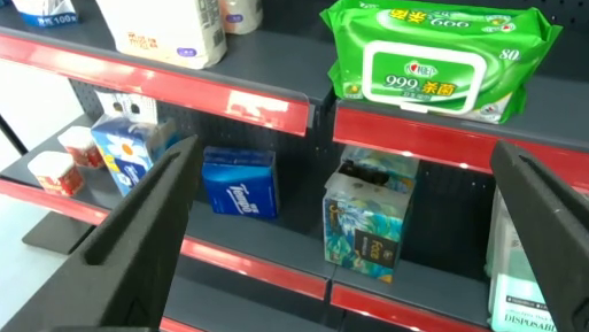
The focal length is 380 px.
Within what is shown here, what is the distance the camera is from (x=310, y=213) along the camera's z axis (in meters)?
0.824

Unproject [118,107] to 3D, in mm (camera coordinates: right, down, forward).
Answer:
(-350, -118, 783)

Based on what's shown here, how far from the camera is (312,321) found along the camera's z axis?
1028 millimetres

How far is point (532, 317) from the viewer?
585mm

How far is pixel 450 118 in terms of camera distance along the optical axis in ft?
1.271

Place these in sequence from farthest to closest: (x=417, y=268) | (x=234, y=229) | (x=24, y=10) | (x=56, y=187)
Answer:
1. (x=56, y=187)
2. (x=234, y=229)
3. (x=417, y=268)
4. (x=24, y=10)

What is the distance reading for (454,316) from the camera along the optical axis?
63.2 cm

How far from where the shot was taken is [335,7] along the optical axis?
0.379 meters

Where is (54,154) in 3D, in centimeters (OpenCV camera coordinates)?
(-58.9, -2.8, 97.1)

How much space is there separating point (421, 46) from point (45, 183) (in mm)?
963

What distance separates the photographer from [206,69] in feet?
1.577

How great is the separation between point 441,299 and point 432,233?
15.2cm

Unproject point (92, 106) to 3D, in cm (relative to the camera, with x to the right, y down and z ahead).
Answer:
(-58.3, -17.3, 113.7)

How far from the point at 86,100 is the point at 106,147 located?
421mm

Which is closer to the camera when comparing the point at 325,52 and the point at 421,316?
the point at 325,52

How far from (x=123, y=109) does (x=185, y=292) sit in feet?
1.911

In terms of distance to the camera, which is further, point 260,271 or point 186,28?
point 260,271

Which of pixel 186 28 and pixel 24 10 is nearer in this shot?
pixel 186 28

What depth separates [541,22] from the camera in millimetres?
333

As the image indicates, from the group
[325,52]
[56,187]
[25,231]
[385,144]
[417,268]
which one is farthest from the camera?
[25,231]

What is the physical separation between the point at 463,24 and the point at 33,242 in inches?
80.37

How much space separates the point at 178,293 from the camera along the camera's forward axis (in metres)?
1.109

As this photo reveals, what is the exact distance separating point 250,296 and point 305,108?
80.4 centimetres
